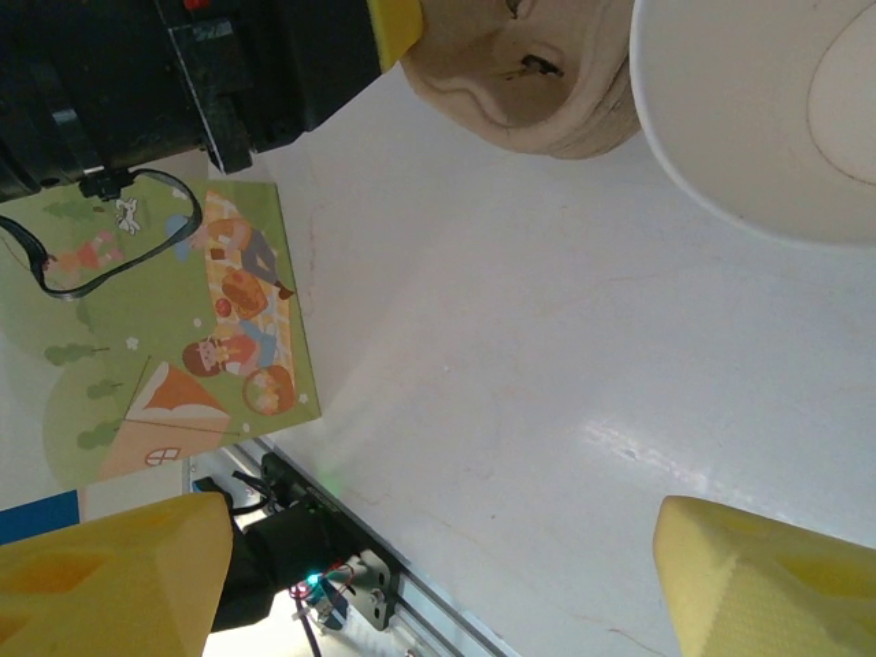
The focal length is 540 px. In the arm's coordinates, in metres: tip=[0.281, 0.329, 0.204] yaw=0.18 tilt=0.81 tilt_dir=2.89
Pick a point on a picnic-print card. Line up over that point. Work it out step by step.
Picnic-print card: at (181, 362)
Spot straight below the gripper: (745, 359)
Offset right in the image ≈ -0.343 m
Offset up in the image ≈ -0.039 m
Image right, in the arm's axes = (cos(yaw), sin(yaw)) = (cos(0.18), sin(0.18)) = (0.984, 0.179)
Image up, in the arm's axes = (-sin(yaw), cos(yaw)) = (-0.179, 0.984)
Move = offset right · image right + offset up · image up = -0.343 · (0.984, 0.179) + (-0.039) · (-0.179, 0.984) = (-0.331, -0.100) m
Goal = tip + move = (0.281, 0.329) + (-0.331, -0.100) = (-0.050, 0.229) m
Distance to move = √((-0.331)² + (-0.100)²) = 0.346 m
Lined up before the move (within 0.02 m)? 0.346 ≥ 0.02, so no
